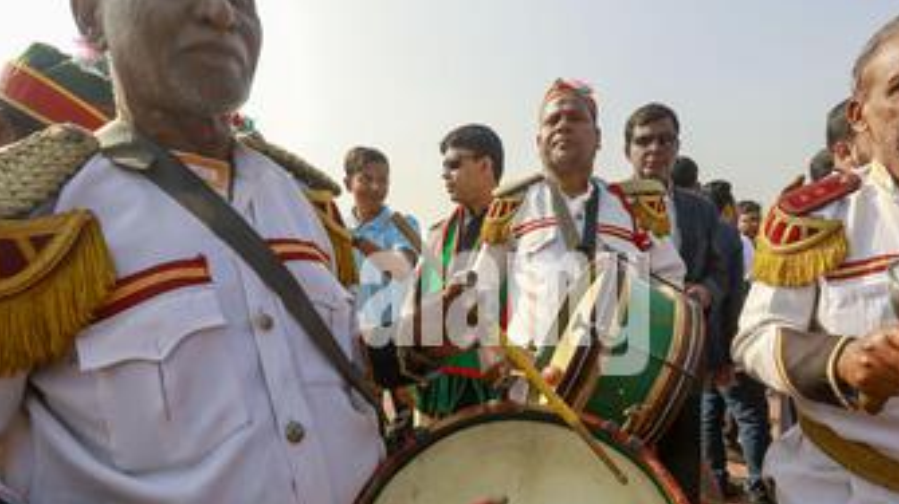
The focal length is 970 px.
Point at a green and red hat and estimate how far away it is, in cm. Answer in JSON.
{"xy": [57, 89], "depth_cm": 213.0}
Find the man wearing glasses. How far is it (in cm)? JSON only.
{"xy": [701, 269], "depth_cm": 353.7}
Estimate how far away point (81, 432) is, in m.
1.217
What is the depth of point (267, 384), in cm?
126.6
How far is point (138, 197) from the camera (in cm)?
125.9
